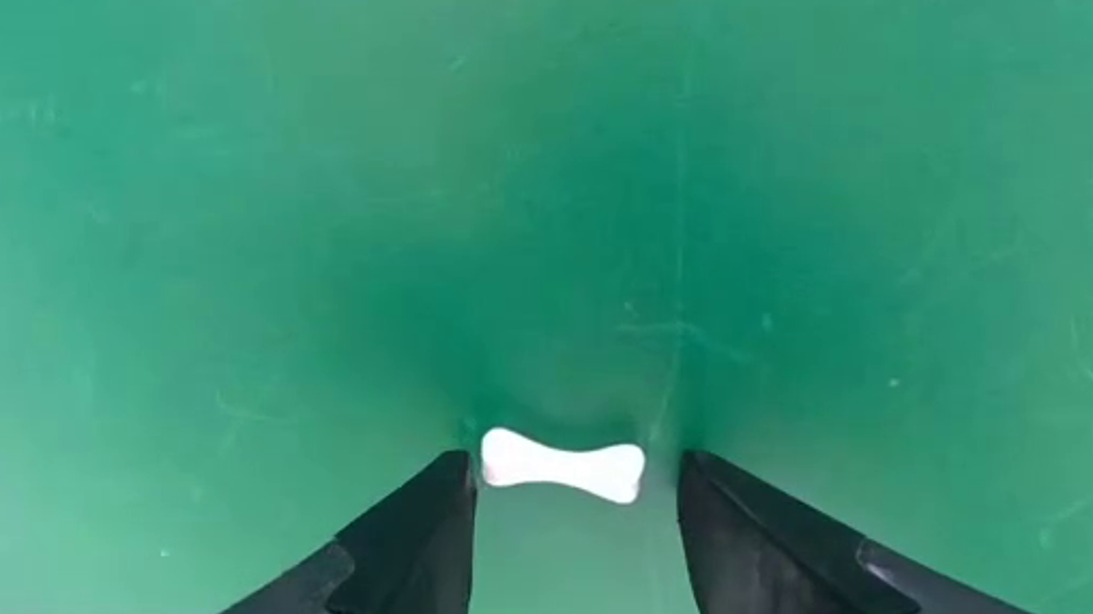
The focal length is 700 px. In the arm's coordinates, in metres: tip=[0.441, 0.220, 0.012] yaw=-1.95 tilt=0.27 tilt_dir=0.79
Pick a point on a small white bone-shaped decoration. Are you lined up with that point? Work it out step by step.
Small white bone-shaped decoration: pixel (565, 466)
Going straight down, the gripper lands at: (575, 487)
Gap right in the picture ≈ -0.001 m
Gap up in the picture ≈ 0.005 m
Picture right, in the arm's axes = (cos(yaw), sin(yaw)) = (cos(-1.95), sin(-1.95)) = (-0.370, -0.929)
Picture up, in the arm's axes = (-sin(yaw), cos(yaw)) = (0.929, -0.370)
Move = gap right × picture right + gap up × picture up = -0.001 × (-0.370, -0.929) + 0.005 × (0.929, -0.370) = (0.005, -0.001) m
Target = tip + move = (0.441, 0.220) + (0.005, -0.001) = (0.446, 0.219) m
Distance to move = √(0.005² + (-0.001)²) = 0.005 m
Lined up (within 0.02 m)? 0.005 < 0.02, so yes
